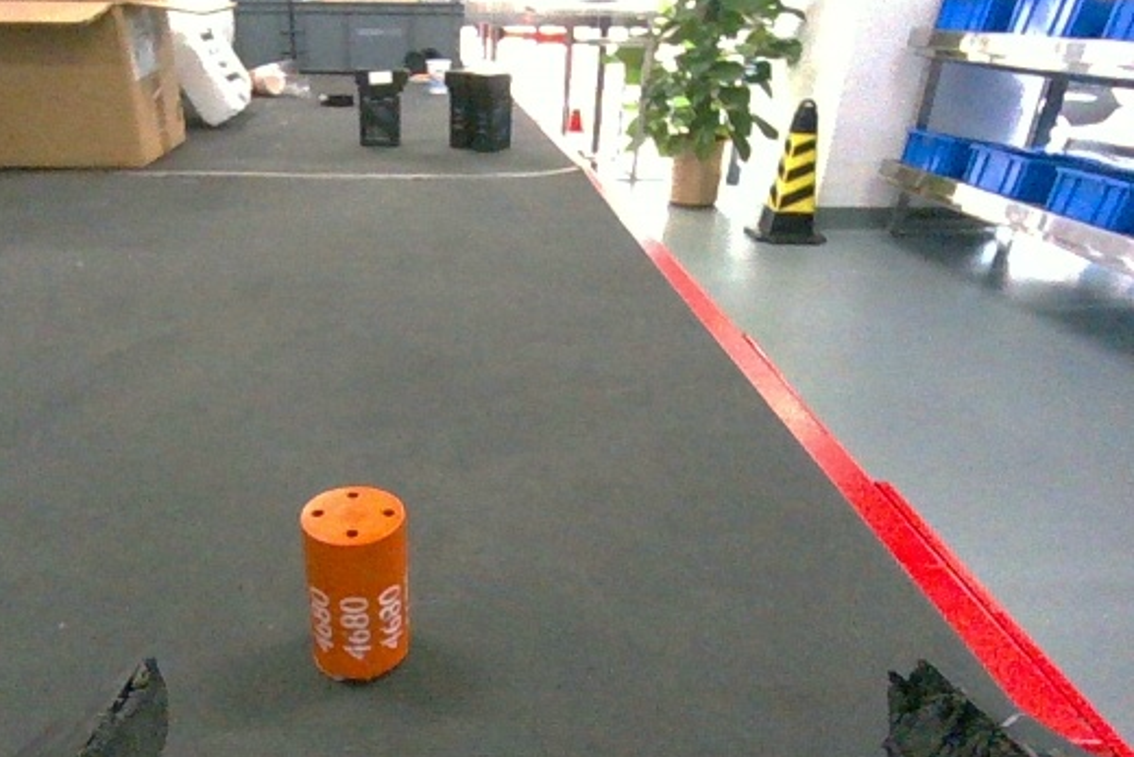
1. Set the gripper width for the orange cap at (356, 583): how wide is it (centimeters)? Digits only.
4.4
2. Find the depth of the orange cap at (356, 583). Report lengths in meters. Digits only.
0.366
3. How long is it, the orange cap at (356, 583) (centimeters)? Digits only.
8.7
